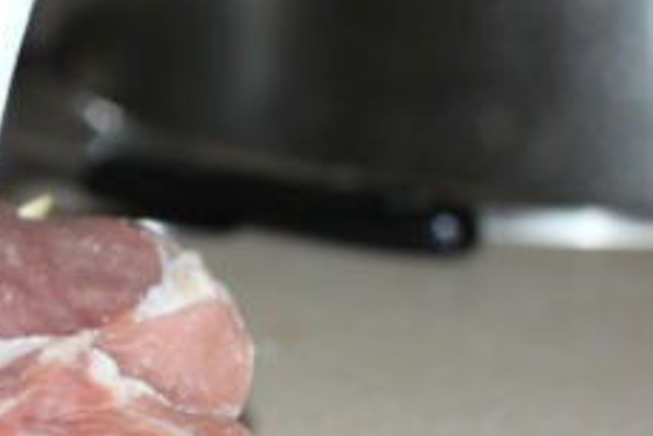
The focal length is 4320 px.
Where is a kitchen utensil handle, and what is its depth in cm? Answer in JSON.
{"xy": [286, 203], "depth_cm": 145.7}
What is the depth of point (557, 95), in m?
1.844
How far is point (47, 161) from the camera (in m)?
1.543
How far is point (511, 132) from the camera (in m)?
1.840
